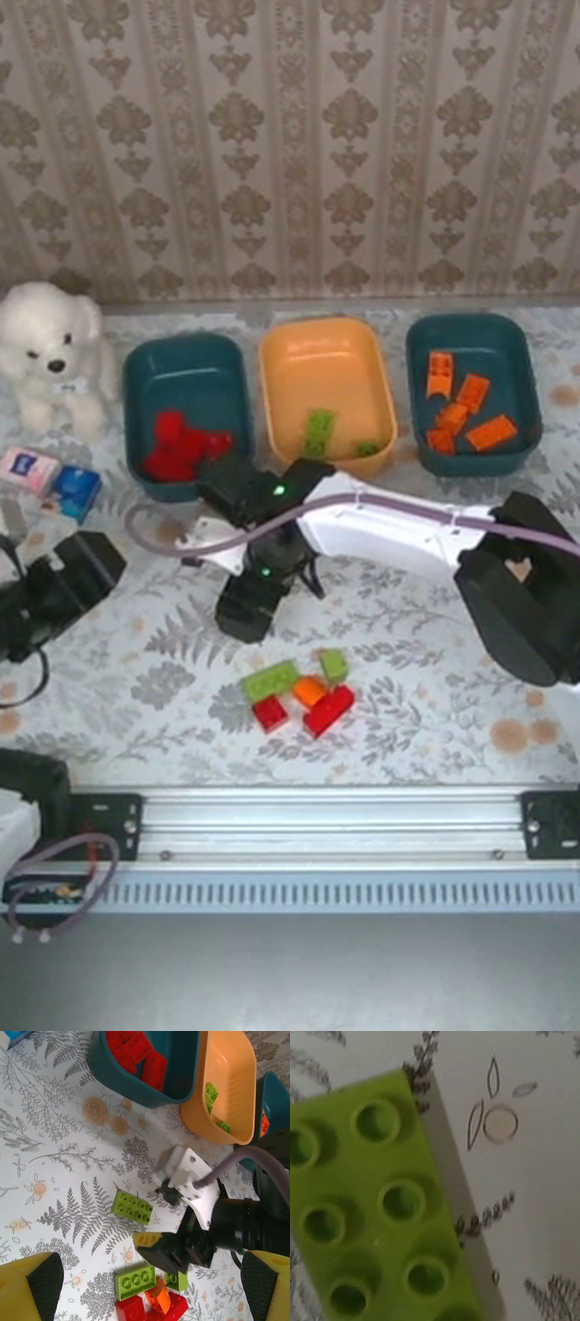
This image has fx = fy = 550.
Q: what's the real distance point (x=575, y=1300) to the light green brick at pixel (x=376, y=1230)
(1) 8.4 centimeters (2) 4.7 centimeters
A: 2
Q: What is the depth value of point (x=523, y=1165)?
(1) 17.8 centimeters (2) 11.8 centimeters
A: 2
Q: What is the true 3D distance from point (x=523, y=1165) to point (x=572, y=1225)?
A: 1.7 centimeters
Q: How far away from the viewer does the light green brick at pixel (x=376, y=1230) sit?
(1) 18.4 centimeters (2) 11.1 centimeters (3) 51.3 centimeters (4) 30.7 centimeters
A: 2
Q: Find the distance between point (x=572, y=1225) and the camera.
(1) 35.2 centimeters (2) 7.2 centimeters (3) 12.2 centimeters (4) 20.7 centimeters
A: 3
